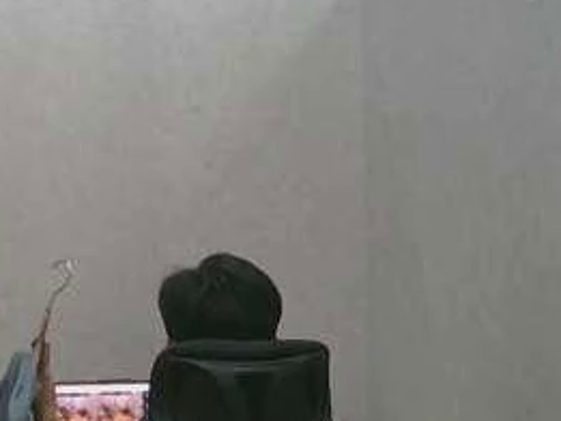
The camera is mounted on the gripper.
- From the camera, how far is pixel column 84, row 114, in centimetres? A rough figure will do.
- About 239 centimetres
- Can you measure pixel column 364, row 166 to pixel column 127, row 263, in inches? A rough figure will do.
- About 30 inches
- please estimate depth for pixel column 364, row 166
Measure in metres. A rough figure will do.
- About 2.62 metres
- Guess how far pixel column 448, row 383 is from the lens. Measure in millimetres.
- About 2091 millimetres
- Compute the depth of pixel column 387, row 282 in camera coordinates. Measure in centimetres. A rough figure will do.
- About 244 centimetres
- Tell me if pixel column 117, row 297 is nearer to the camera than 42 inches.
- No
